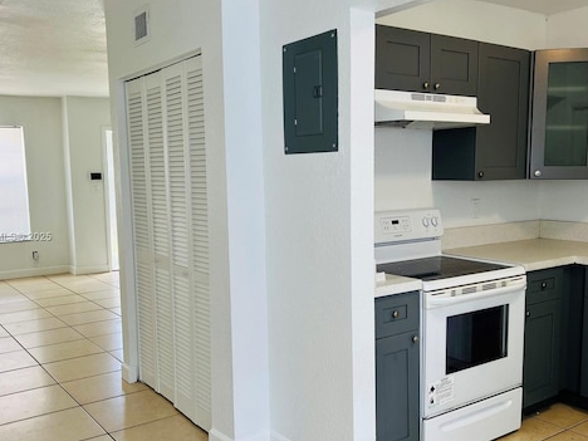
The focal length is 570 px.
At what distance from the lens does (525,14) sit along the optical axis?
391cm

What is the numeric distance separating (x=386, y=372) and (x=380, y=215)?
96cm

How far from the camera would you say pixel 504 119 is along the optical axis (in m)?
3.42

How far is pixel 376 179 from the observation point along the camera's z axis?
3283 mm

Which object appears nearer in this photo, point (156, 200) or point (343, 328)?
point (343, 328)

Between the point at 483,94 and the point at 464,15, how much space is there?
64cm

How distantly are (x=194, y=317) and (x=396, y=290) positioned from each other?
1.18 metres

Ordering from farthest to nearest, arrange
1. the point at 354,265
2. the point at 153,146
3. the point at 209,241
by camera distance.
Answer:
the point at 153,146 → the point at 209,241 → the point at 354,265

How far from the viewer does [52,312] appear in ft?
19.3

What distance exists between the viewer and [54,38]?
4.35 metres

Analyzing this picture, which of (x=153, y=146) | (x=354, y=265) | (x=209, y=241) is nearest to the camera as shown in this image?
(x=354, y=265)

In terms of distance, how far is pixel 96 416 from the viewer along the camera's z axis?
3.32m

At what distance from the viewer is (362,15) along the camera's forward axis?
2.25 meters

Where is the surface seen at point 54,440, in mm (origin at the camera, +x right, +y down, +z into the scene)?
(-1281, 1177, 3032)

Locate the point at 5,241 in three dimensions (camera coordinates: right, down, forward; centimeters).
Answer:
(-387, 29, 767)

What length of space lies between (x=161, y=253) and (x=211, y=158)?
93cm

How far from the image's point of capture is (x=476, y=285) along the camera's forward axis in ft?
8.95

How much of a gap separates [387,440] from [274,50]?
182 cm

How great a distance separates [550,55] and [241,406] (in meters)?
2.70

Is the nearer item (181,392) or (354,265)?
(354,265)

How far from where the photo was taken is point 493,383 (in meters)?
2.85

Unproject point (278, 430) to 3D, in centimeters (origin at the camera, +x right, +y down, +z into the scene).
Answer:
(-8, 104, 281)

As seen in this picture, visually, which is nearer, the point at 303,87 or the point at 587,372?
the point at 303,87
